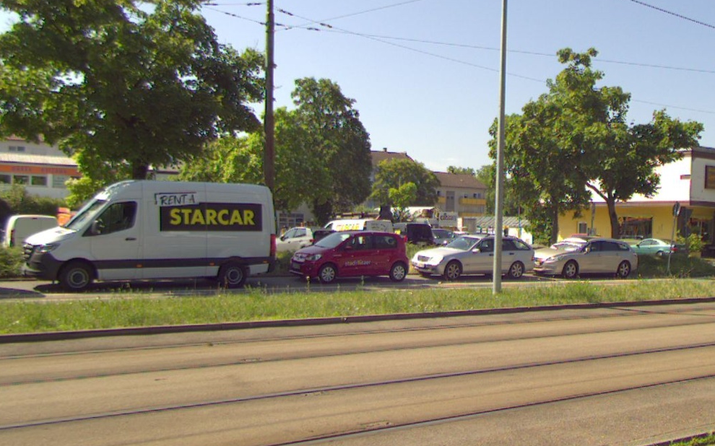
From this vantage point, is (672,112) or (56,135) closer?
(56,135)

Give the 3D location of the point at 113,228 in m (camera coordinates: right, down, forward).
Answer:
(-5.69, 0.13, 17.40)

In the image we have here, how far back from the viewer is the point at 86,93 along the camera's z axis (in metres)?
18.4

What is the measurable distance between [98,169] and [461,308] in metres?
35.8

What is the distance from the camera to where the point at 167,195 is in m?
18.0

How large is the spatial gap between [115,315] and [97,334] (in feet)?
2.76

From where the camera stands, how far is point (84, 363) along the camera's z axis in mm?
7721

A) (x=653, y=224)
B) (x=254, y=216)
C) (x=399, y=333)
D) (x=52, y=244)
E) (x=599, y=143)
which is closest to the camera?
(x=399, y=333)

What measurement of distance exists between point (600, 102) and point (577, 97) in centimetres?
275

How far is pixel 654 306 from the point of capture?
13453mm

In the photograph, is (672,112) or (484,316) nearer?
(484,316)

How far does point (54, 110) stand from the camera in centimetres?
2199

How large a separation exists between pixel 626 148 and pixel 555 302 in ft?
60.1

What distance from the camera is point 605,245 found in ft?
85.7

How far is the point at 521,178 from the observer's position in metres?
37.5

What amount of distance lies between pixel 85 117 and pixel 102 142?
2112mm

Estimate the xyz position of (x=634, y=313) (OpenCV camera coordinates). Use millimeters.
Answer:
(5005, 1573, 12365)

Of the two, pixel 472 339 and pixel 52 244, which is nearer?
pixel 472 339

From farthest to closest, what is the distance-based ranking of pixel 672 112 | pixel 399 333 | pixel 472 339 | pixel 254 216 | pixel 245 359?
pixel 672 112 > pixel 254 216 > pixel 399 333 > pixel 472 339 > pixel 245 359

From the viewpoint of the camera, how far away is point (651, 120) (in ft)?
106

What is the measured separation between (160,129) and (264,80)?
3415 mm

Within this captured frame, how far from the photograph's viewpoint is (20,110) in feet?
72.9

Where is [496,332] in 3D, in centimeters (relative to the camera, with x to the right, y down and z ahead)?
(195, 148, 979)
